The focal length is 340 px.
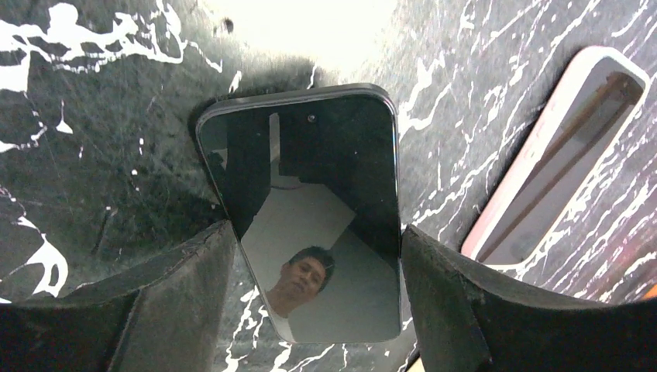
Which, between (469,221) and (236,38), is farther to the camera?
(469,221)

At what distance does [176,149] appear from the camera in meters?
0.12

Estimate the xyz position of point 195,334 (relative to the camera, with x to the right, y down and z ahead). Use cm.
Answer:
(-3.9, 4.4, 10.2)

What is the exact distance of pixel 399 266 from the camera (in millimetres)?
154

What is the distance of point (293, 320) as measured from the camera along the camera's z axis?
17.9 cm

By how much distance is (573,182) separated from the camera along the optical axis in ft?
0.76

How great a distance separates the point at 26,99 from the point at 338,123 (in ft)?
0.32

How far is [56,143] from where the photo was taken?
10.8cm

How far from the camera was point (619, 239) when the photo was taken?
1.156ft

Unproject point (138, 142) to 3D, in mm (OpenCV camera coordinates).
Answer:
(-65, -17, 118)

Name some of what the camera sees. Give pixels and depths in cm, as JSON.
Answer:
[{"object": "pink-rimmed case", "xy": [554, 159], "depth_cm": 20.7}]

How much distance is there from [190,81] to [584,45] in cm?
21.0

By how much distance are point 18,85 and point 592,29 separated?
259mm

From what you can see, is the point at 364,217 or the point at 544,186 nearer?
the point at 364,217

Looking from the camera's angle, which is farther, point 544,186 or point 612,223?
point 612,223

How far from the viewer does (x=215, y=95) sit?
121 millimetres

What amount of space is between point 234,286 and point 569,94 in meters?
0.21

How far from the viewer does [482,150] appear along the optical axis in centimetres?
19.4
